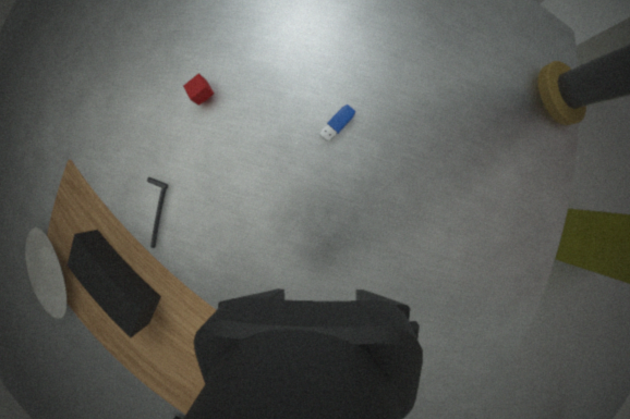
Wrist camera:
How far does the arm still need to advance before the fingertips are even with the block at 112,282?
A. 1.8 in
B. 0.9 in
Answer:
A
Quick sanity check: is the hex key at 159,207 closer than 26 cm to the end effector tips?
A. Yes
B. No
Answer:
A
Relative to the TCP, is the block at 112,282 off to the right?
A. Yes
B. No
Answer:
B
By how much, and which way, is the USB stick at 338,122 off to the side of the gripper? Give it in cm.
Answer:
Right 1.1 cm
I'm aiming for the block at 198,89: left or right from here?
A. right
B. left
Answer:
B
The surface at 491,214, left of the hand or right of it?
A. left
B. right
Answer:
B
